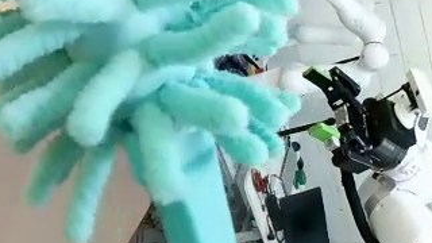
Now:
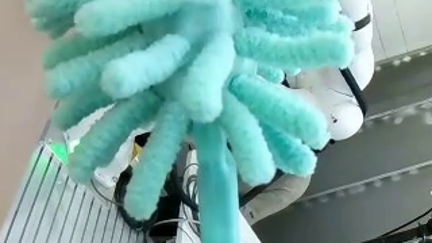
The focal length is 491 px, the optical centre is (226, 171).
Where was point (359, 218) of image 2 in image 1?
out of view
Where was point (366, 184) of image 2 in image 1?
out of view
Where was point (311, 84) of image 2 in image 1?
out of view
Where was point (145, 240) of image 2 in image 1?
out of view
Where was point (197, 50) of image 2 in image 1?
moved
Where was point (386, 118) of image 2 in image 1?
out of view
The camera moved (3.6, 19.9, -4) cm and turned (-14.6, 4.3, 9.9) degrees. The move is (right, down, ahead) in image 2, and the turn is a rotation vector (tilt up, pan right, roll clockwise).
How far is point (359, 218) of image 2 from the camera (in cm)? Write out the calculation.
Match in image 1: out of view, so can't triangulate
Depth by eye ≈ 320.1 cm
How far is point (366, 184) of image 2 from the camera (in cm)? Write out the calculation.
Match in image 1: out of view, so can't triangulate
Depth by eye ≈ 336.0 cm
